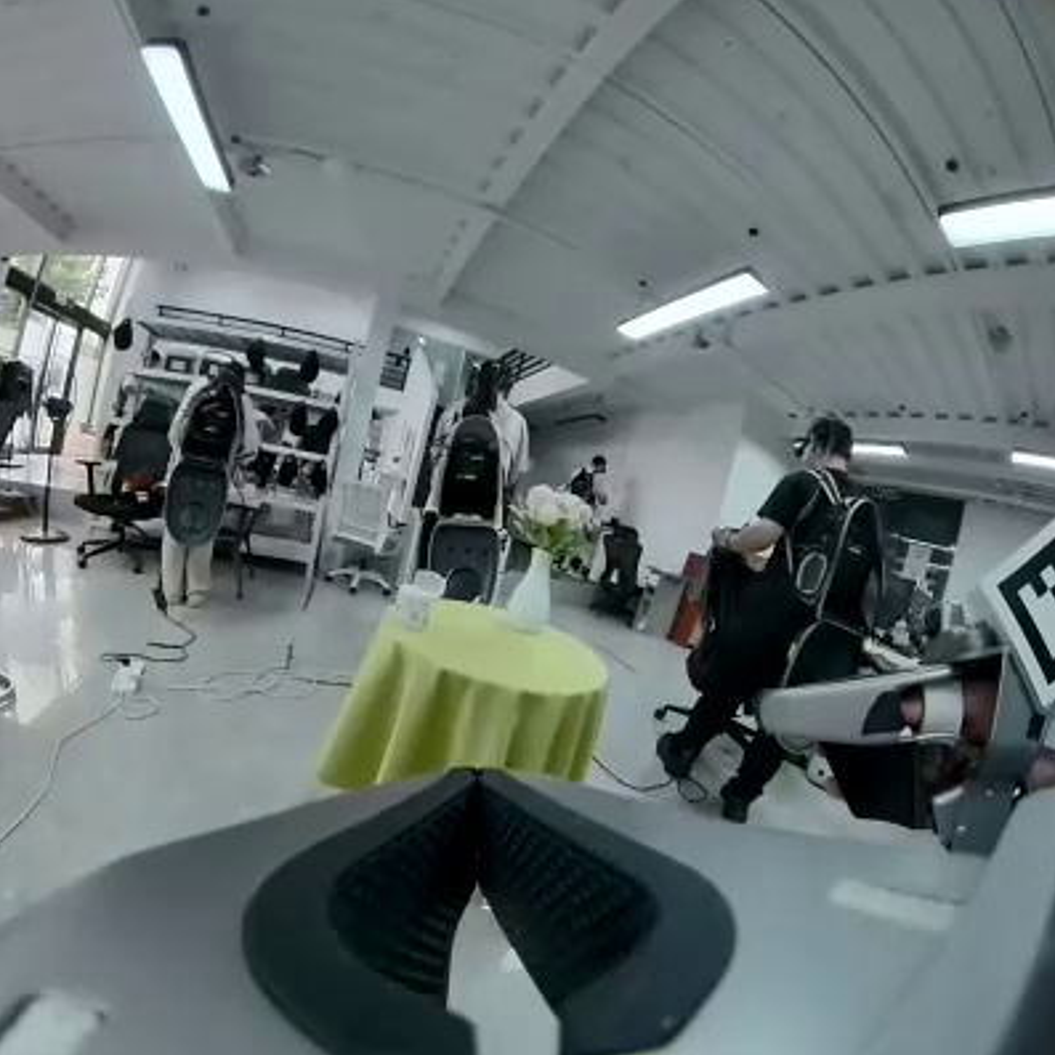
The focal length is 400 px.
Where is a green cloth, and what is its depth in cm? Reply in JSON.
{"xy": [469, 694], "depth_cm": 64.2}
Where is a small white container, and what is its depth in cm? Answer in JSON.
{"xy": [421, 604], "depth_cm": 75.9}
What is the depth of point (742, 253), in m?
1.745
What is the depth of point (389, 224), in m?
2.386
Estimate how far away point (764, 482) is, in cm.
393.5
